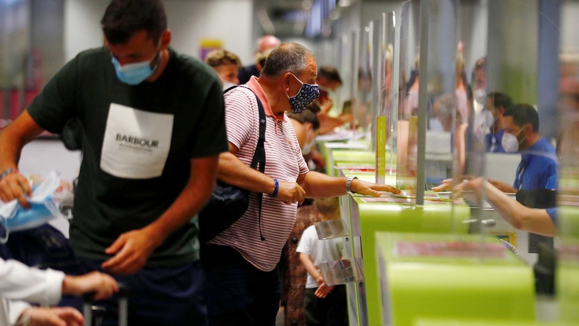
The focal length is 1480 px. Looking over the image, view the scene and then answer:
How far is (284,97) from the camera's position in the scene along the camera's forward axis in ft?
19.1

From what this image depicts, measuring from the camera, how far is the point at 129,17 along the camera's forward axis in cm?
353

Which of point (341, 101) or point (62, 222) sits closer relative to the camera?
point (62, 222)

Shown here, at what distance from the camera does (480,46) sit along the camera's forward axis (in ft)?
14.8

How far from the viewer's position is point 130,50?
3602 mm

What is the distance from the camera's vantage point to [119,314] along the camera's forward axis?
3.94 m

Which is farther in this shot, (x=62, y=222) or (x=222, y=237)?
(x=62, y=222)

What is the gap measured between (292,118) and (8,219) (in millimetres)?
4274

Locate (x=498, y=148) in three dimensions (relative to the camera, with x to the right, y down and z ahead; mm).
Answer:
(1088, -73, 7715)

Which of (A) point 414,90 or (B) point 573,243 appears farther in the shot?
(A) point 414,90

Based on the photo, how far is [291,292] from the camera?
8906 millimetres

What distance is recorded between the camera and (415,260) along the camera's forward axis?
379cm

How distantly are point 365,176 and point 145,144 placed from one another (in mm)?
3061

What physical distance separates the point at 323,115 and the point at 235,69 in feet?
9.06

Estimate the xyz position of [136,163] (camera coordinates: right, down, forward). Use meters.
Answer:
(-0.40, 0.00, 3.86)

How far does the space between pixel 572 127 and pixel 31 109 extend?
59.6 inches

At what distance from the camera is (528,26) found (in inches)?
289

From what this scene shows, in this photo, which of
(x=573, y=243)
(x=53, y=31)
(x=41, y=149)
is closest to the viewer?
(x=573, y=243)

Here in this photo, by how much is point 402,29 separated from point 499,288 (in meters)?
2.67

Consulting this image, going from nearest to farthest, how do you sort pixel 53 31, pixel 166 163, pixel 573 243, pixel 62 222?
1. pixel 573 243
2. pixel 166 163
3. pixel 62 222
4. pixel 53 31

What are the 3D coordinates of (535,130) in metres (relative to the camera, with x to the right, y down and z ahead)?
(1.23, -0.16, 7.42)

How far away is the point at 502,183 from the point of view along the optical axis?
7.03m

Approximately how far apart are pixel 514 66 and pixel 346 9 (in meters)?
33.4
